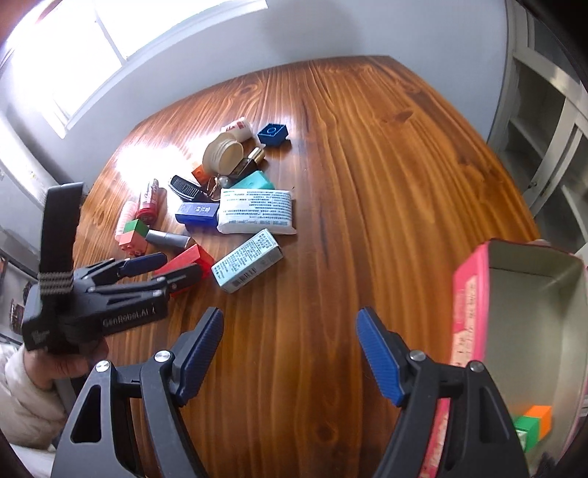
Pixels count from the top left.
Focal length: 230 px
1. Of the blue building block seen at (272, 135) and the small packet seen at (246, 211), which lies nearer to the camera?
It looks like the small packet is nearer.
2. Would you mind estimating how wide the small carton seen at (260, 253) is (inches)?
Around 1.2 inches across.
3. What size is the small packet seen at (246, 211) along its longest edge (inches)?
It measures roughly 2.9 inches.
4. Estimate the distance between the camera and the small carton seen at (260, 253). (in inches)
It's 7.8 inches away.
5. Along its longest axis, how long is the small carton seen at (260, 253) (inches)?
About 2.5 inches.
